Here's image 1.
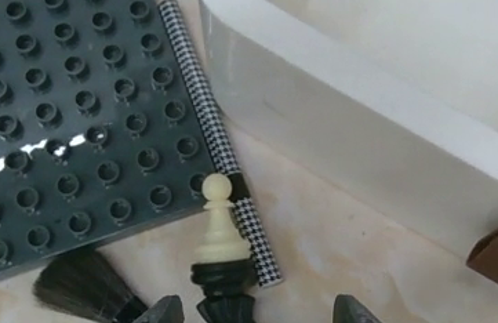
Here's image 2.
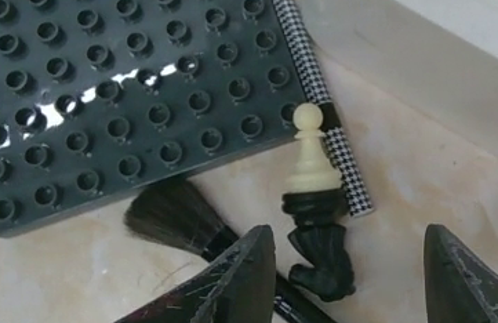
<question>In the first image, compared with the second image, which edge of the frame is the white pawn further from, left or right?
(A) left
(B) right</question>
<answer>B</answer>
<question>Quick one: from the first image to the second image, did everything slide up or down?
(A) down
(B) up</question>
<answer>B</answer>
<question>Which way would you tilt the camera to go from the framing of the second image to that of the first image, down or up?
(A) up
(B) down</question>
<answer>A</answer>
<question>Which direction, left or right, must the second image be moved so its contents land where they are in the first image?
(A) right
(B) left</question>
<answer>B</answer>
